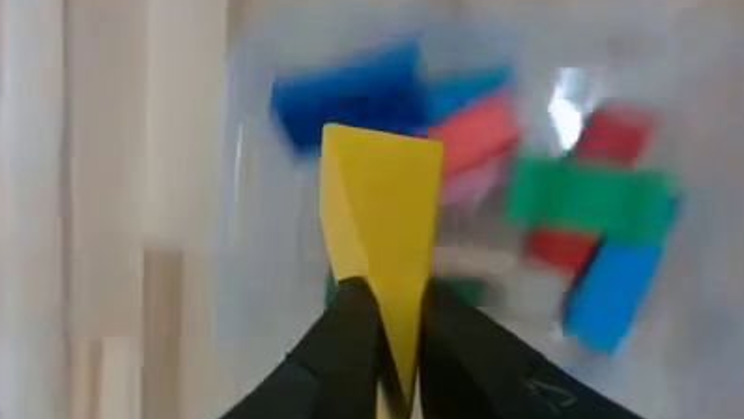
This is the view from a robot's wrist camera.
**Question:** After trading the spots of the yellow block at (382, 167) and the green block at (572, 195), which way would the green block at (572, 195) have moved in the picture, right or left?
**Answer:** left

**Question:** To keep a tool well away from the yellow block at (382, 167), on which side of the green block at (572, 195) should it wait, left or right in the image?
**Answer:** right

**Question:** Dragging both straight at the camera, does the green block at (572, 195) reach it before the yellow block at (382, 167)?
**Answer:** no

**Question:** Does `assert z(the green block at (572, 195)) >= z(the yellow block at (382, 167))` pass, with z the distance along the camera's optical axis?
**Answer:** yes

